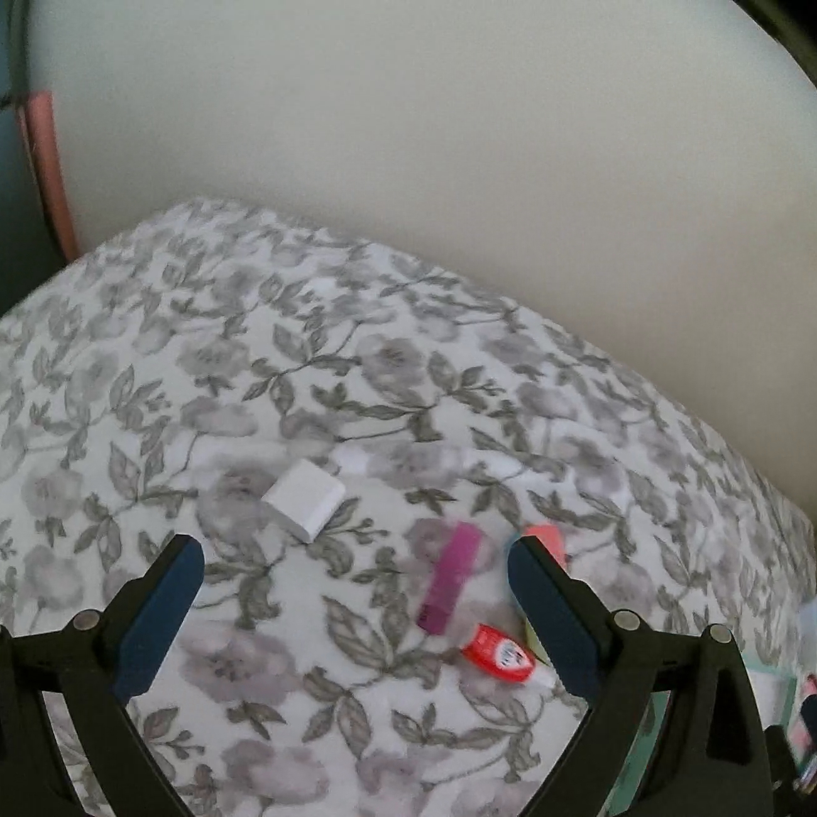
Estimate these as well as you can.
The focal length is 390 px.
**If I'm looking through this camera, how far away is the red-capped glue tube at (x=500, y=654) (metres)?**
The red-capped glue tube at (x=500, y=654) appears at a camera distance of 0.198 m.

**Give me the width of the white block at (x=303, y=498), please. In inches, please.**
In reality, the white block at (x=303, y=498) is 1.7 in wide.

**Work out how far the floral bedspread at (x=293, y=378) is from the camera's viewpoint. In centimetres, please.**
Looking through the camera, the floral bedspread at (x=293, y=378) is about 33.4 cm away.

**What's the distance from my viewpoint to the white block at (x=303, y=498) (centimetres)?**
The camera sees the white block at (x=303, y=498) at a depth of 24.3 cm.

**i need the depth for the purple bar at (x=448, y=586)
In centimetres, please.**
The purple bar at (x=448, y=586) is at a depth of 23.3 cm.

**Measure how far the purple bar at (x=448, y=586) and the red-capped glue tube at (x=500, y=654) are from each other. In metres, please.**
From the purple bar at (x=448, y=586) to the red-capped glue tube at (x=500, y=654) it is 0.058 m.

